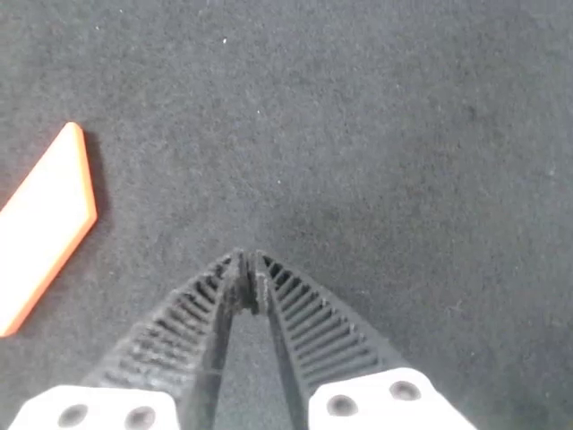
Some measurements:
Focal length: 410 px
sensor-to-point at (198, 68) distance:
0.15 m.
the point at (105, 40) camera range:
0.15 m.
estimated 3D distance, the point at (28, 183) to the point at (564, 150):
0.20 m.
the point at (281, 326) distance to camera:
0.10 m.
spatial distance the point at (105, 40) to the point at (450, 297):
0.16 m.
